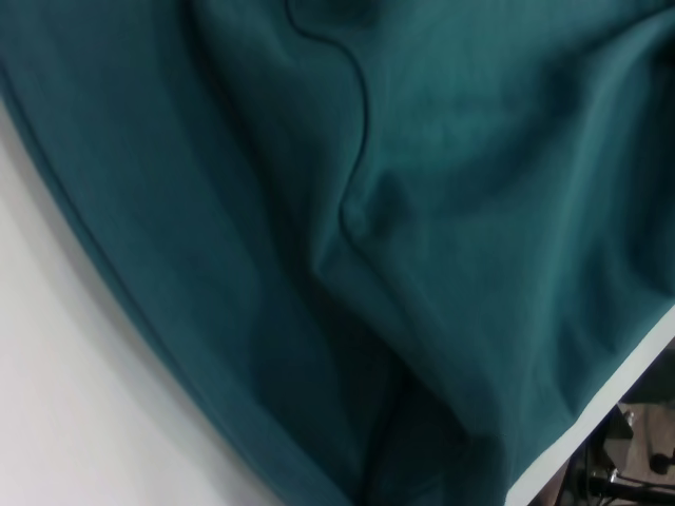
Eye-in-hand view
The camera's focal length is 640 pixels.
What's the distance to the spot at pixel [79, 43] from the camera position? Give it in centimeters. 14.6 centimeters.
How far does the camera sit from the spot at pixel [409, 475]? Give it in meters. 0.195 meters.
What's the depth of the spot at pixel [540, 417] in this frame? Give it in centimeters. 25.1 centimeters.
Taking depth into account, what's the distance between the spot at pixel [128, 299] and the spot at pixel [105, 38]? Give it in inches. 2.4 inches.
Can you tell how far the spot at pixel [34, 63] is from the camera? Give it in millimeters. 139 millimeters.
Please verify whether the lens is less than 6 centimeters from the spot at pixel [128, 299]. No.
